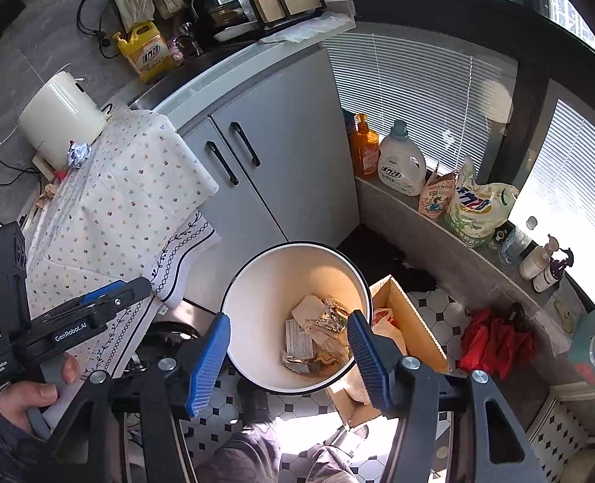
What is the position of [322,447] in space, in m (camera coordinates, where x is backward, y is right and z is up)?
(-0.694, 0.102, -0.758)

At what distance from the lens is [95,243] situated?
333mm

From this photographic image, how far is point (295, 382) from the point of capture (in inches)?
15.01

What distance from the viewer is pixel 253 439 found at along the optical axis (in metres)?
0.614

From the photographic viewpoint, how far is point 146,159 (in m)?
0.340

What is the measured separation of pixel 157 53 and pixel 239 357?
3.013 ft

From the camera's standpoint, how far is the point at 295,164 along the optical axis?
625 millimetres

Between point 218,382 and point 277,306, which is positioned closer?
point 277,306

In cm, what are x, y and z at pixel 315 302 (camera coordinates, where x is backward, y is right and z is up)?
(-56.5, 4.2, -14.1)

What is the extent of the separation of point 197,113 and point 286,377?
0.497 meters

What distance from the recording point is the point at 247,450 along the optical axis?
0.541 m

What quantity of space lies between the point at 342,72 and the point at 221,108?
0.486m

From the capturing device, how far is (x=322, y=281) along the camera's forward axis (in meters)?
0.508

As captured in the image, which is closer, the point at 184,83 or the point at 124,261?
the point at 124,261

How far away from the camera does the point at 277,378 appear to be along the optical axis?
0.380 m

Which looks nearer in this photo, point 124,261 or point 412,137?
point 124,261

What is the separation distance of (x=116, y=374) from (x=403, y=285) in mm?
1076

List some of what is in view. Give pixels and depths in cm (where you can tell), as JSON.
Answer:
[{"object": "crumpled white-and-blue wrapper", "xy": [79, 152]}, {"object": "white appliance", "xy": [61, 118]}, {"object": "bin", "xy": [279, 281], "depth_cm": 49.0}, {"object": "floral cloth", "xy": [124, 199], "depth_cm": 34.2}, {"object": "open cardboard box", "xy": [406, 309], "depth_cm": 58.5}, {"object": "red cloth", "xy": [496, 338]}]
